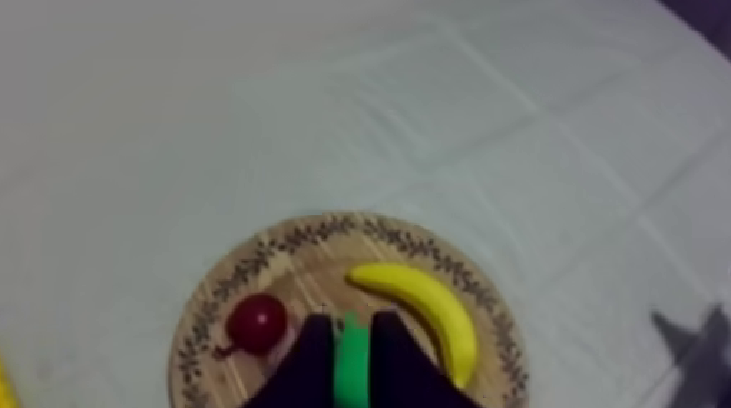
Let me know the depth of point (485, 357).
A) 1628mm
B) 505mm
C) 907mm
B) 505mm
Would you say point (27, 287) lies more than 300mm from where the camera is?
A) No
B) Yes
B) Yes
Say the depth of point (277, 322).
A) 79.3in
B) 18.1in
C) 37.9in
B) 18.1in
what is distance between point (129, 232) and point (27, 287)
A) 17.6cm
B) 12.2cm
B) 12.2cm
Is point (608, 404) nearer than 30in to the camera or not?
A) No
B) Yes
B) Yes
